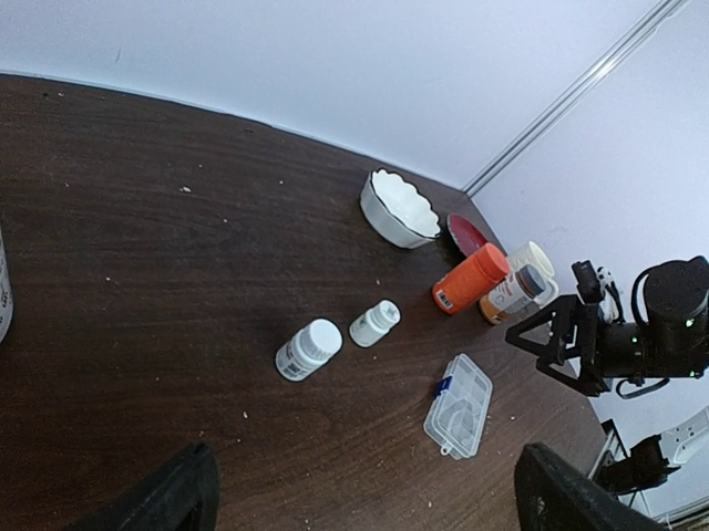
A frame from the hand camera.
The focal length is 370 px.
fingertip plane to the orange bottle (cm): 37.0
lateral correction for the orange bottle: right
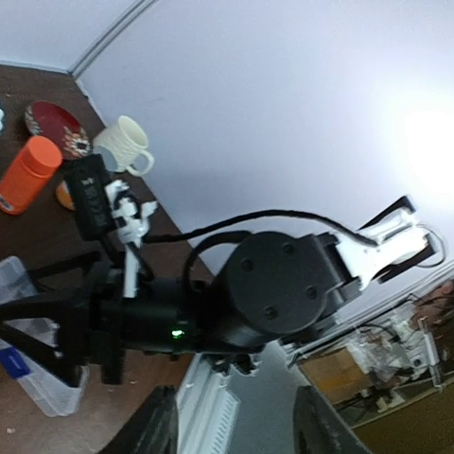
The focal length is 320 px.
fingertip plane to the orange bottle (cm): 26.3
lateral correction for the orange bottle: left
